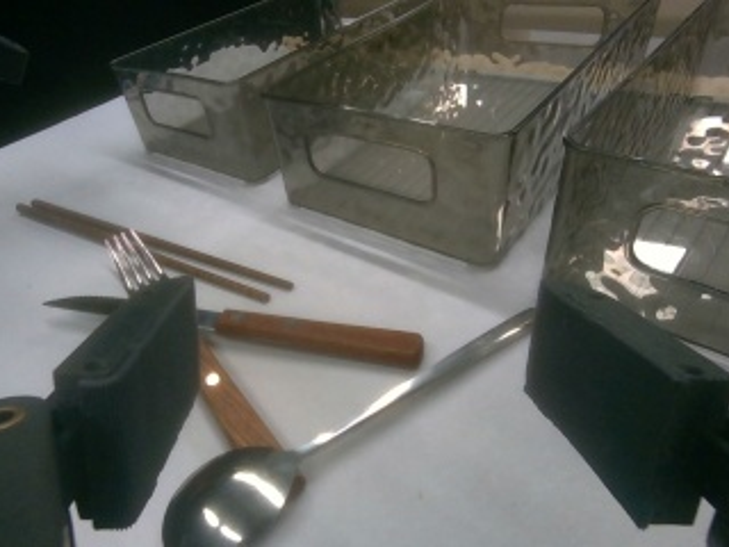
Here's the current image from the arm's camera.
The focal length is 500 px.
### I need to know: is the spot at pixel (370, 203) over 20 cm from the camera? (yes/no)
Yes

